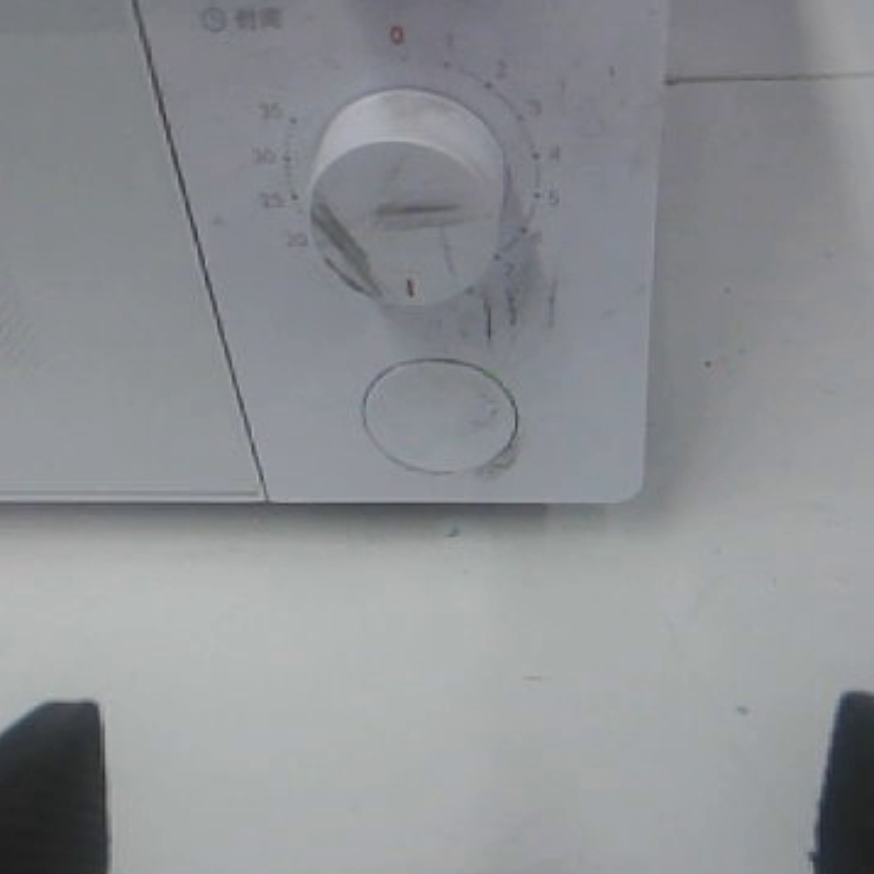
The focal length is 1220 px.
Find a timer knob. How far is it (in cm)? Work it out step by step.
Position in the image: (406, 196)
Endpoints: (392, 304), (420, 91)
Size in pixels = √((420 - 392)² + (304 - 91)²) = 215 px
True size ≈ 3.9 cm
Depth = focal length · true size / size in pixels = 1220 · 3.9 / 215 = 22.1 cm
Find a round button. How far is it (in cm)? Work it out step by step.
Position in the image: (440, 416)
Endpoints: (364, 417), (516, 417)
Size in pixels = 516 - 364 = 152 px
True size ≈ 3.5 cm
Depth = focal length · true size / size in pixels = 1220 · 3.5 / 152 = 28.1 cm
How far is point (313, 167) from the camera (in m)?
0.224
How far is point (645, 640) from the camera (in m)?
0.285
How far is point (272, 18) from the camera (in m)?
0.214
